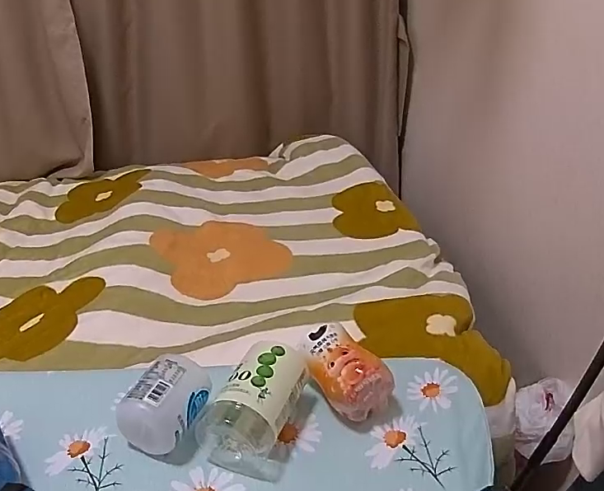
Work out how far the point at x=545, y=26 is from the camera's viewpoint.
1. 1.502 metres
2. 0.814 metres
2.
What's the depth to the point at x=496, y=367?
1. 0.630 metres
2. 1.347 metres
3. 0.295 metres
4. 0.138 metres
1.
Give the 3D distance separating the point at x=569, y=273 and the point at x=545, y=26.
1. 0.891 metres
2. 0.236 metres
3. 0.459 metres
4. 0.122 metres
3.
